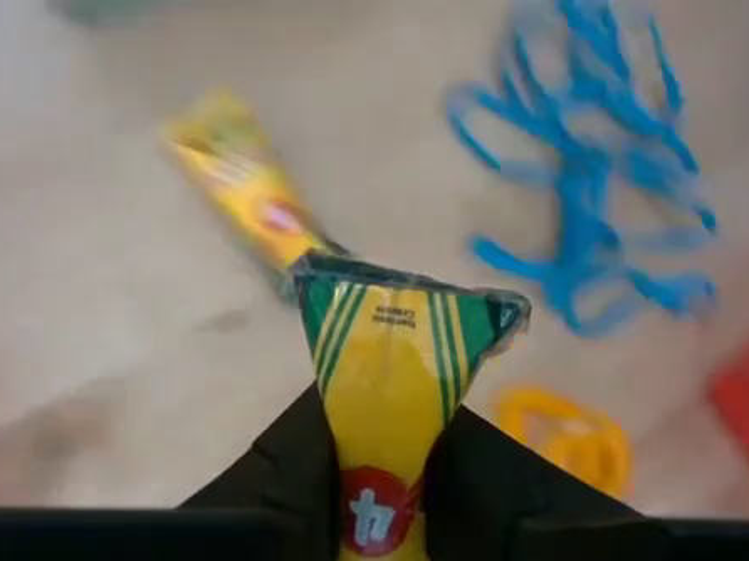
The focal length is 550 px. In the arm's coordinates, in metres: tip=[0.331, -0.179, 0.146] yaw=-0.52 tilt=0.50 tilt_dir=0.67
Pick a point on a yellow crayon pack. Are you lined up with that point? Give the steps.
Yellow crayon pack: at (388, 378)
Spot straight below the gripper: (277, 384)
Error right in the picture ≈ -0.007 m, ignoring height (the point only appears right of the landing spot because of the viewpoint)
Error up in the picture ≈ 0.005 m
Picture right, in the arm's axes = (cos(yaw), sin(yaw)) = (cos(-0.52), sin(-0.52)) = (0.868, -0.497)
Picture up, in the arm's axes = (-sin(yaw), cos(yaw)) = (0.497, 0.868)
Move = error right × picture right + error up × picture up = -0.007 × (0.868, -0.497) + 0.005 × (0.497, 0.868) = (-0.004, 0.008) m
Target = tip + move = (0.331, -0.179) + (-0.004, 0.008) = (0.327, -0.171) m
Distance to move = √((-0.004)² + 0.008²) = 0.009 m
Lined up (within 0.02 m)? 0.009 < 0.02, so yes
